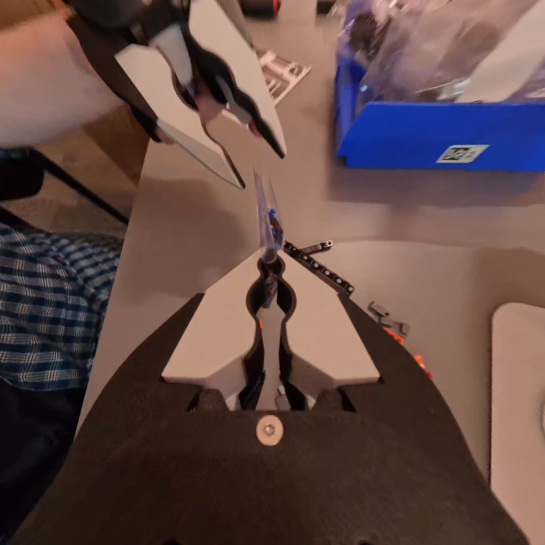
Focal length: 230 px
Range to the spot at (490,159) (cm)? 29.1cm
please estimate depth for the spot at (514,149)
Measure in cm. 27.0cm
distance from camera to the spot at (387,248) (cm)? 28.9cm
